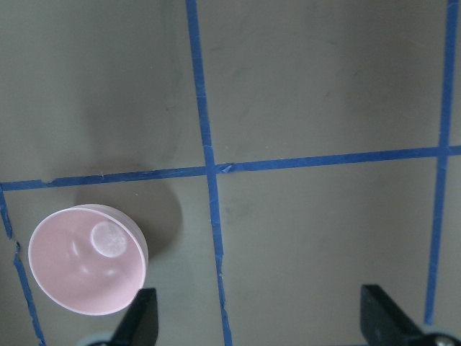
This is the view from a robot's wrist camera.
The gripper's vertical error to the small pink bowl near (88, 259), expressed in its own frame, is 2.6 in down.
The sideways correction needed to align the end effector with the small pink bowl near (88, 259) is 7.2 in to the left.
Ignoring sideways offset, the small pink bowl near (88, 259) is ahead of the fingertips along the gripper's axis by 8.9 in.
